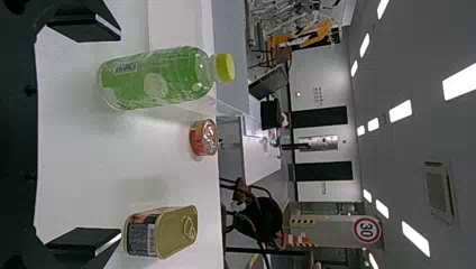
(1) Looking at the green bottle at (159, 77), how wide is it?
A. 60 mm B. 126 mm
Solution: A.
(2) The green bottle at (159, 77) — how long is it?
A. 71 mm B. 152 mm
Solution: B.
